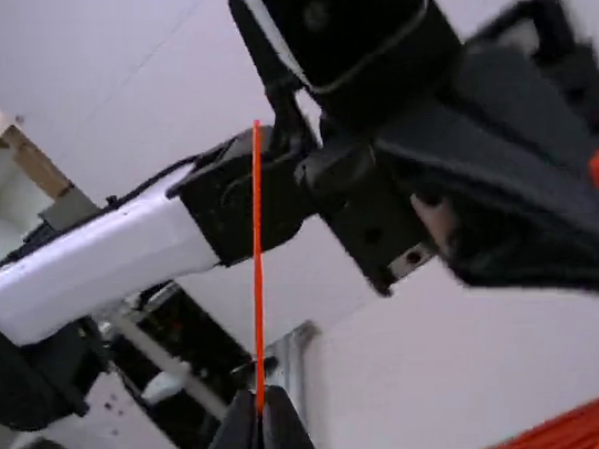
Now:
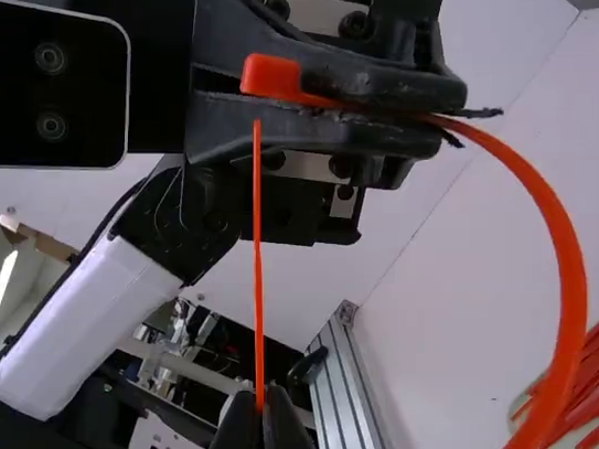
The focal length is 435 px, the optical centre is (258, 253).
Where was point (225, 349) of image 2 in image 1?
[171, 324]
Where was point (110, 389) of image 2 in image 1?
[84, 335]
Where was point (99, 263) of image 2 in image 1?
[138, 216]
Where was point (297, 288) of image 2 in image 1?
[269, 294]
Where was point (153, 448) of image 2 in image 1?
[107, 406]
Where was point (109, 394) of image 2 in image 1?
[83, 340]
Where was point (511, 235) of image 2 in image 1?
[487, 316]
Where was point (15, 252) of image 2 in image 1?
out of view
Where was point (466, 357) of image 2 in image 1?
[409, 414]
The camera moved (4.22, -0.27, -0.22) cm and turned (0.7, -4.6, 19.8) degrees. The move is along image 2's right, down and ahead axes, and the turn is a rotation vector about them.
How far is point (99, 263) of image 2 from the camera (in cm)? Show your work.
Same point in image 1: (138, 216)
Lens distortion: small
Corrected for the turn = (138, 216) rotated by (-0.7, 4.6, -19.8) degrees = (170, 258)
Shift in x = 170 − 99 = 71 px
Pixels from centre = 170 − 258 = -88 px
Depth = (focal length × move right − pixels from centre × move ahead) ÷ shift = (435 × 4.22 − (-88) × (-0.22)) ÷ 71 = (1835.7 − 19.36) ÷ 71 = 1816.34 ÷ 71 = 25.6 cm
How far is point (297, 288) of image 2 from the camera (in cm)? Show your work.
Same point in image 1: (269, 294)
Lens distortion: small
Corrected for the turn = (269, 294) rotated by (-0.7, 4.6, -19.8) degrees = (318, 287)
Shift in x = 318 − 297 = 21 px
Pixels from centre = 318 − 258 = 60 px
Depth = (focal length × move right − pixels from centre × move ahead) ÷ shift = (435 × 4.22 − 60 × (-0.22)) ÷ 21 = (1835.7 − (-13.2)) ÷ 21 = 1848.9 ÷ 21 = 88.0 cm
